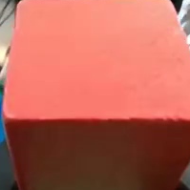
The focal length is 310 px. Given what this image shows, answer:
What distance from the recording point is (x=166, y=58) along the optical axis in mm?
54

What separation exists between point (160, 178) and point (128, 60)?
2.4cm

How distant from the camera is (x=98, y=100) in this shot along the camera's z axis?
0.157ft

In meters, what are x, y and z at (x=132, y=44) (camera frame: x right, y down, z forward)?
(0.006, -0.009, 0.055)

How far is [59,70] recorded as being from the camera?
5.1cm

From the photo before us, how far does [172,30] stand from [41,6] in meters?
0.03

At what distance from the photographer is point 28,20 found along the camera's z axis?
5.8cm

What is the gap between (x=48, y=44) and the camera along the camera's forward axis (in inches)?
2.13

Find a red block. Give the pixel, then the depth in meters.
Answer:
[102,103], 0.048 meters

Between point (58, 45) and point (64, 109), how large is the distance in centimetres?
1.4

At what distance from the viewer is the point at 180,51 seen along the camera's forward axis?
5.5 centimetres

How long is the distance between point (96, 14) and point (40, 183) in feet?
0.11

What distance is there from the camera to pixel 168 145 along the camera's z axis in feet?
0.17

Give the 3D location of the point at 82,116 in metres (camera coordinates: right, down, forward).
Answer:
(-0.002, 0.003, 0.046)

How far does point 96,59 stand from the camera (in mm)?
53
